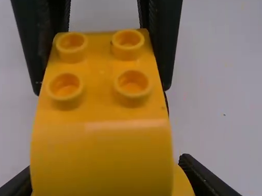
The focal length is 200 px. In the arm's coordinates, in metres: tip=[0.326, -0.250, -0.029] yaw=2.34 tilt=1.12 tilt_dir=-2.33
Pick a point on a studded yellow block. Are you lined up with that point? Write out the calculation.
Studded yellow block: pixel (99, 118)
Where the gripper would land if lowered straight down: (114, 166)
Gap right in the picture ≈ 0.001 m
Gap up in the picture ≈ -0.006 m (as if seen from straight overhead; perspective puts the point's pixel above the landing spot)
Picture right, in the arm's axes = (cos(yaw), sin(yaw)) = (cos(2.34), sin(2.34)) = (-0.696, 0.718)
Picture up, in the arm's axes = (-sin(yaw), cos(yaw)) = (-0.718, -0.696)
Move = gap right × picture right + gap up × picture up = 0.001 × (-0.696, 0.718) + (-0.006) × (-0.718, -0.696) = (0.004, 0.005) m
Goal = tip + move = (0.326, -0.250) + (0.004, 0.005) = (0.330, -0.245) m
Length of the move = √(0.004² + 0.005²) = 0.006 m
Lined up (within 0.02 m)? 0.006 < 0.02, so yes
